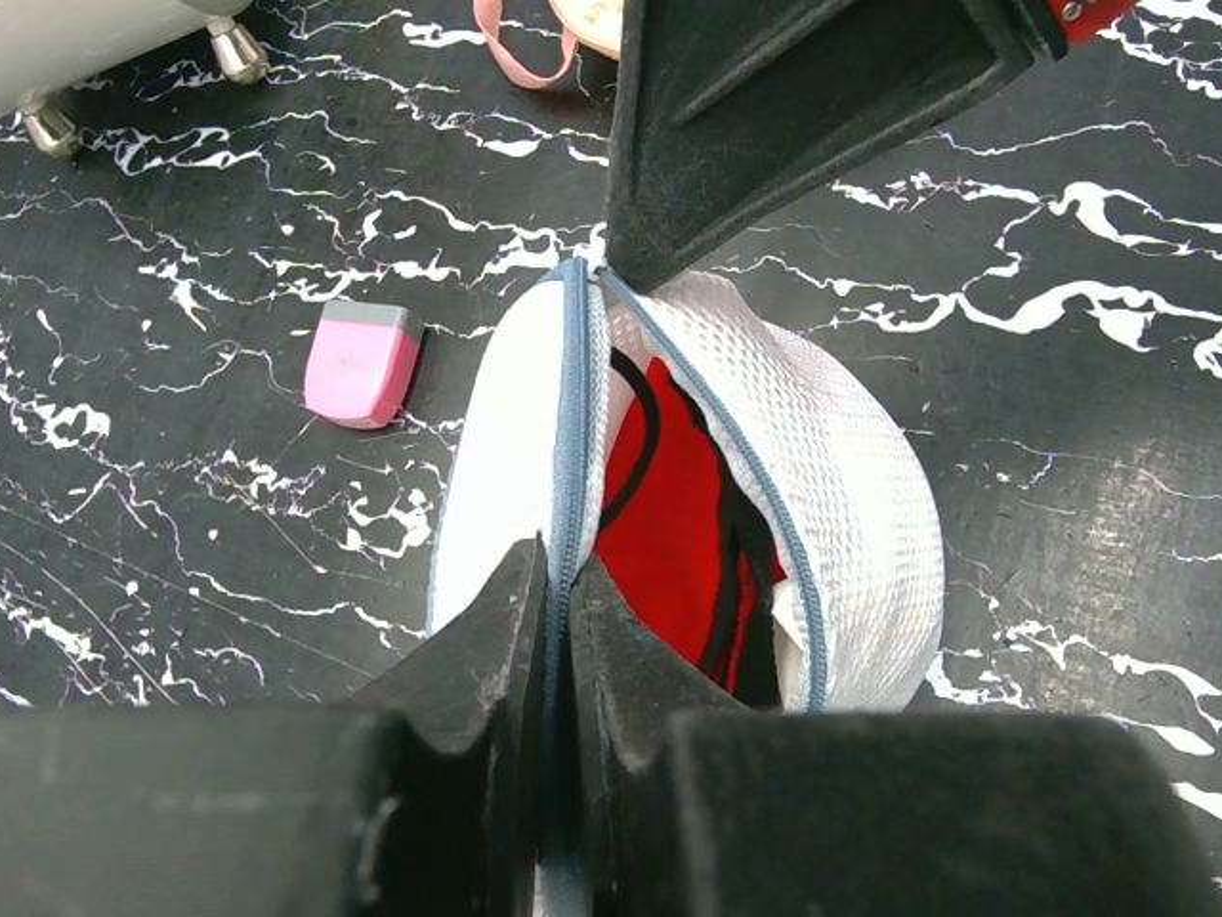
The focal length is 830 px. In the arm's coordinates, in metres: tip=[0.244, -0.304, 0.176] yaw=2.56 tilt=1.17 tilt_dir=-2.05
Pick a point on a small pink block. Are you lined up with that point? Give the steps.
Small pink block: pixel (367, 335)
Spot straight below the gripper: (682, 639)
Gap right in the image ≈ -0.128 m
Gap up in the image ≈ 0.129 m
Image right, in the arm's axes = (cos(yaw), sin(yaw)) = (cos(2.56), sin(2.56)) = (-0.836, 0.549)
Image up, in the arm's axes = (-sin(yaw), cos(yaw)) = (-0.549, -0.836)
Move = gap right × image right + gap up × image up = -0.128 × (-0.836, 0.549) + 0.129 × (-0.549, -0.836) = (0.036, -0.178) m
New position = tip + move = (0.244, -0.304) + (0.036, -0.178) = (0.280, -0.482) m
Length of the move = √(0.036² + (-0.178)²) = 0.182 m
Lined up (within 0.02 m)? 0.182 ≥ 0.02, so no
